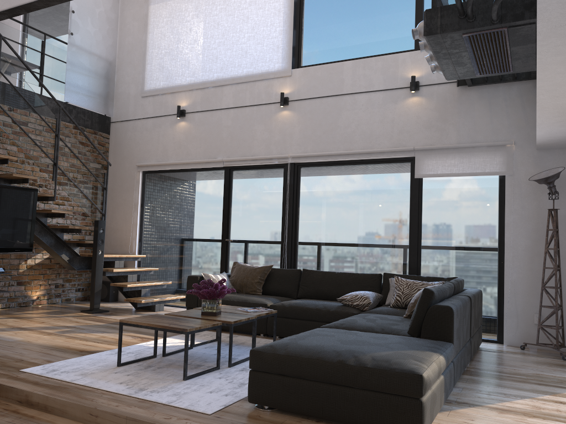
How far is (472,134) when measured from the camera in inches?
213

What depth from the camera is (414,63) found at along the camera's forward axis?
5.76 m

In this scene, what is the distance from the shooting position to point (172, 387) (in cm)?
317

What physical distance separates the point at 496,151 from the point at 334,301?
7.82 ft

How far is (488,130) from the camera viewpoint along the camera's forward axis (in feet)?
17.5

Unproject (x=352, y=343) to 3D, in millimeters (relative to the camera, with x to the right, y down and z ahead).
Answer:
(417, 737, 2921)

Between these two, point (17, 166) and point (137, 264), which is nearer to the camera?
point (17, 166)

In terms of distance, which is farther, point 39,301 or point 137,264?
point 137,264

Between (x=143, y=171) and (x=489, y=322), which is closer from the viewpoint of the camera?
(x=489, y=322)

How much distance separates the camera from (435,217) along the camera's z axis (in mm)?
5614

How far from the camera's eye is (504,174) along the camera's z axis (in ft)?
17.1

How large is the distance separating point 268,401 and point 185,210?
4.83m

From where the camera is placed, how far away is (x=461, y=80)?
5438 millimetres

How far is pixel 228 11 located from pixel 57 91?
2.76 meters

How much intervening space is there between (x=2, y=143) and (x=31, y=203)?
1279 millimetres

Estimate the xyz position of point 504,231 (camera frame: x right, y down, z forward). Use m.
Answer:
(2.35, 0.13, 5.19)

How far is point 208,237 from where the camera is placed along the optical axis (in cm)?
702

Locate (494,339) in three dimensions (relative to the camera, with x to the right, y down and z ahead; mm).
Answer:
(2263, 1283, 5245)

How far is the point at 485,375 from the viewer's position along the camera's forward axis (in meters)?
3.82

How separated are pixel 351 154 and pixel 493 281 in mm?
2190

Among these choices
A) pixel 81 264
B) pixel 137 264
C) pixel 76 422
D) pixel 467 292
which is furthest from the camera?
pixel 137 264

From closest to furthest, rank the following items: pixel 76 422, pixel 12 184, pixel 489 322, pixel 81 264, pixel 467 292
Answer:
1. pixel 76 422
2. pixel 467 292
3. pixel 489 322
4. pixel 12 184
5. pixel 81 264

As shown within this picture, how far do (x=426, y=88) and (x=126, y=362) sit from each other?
4326 mm
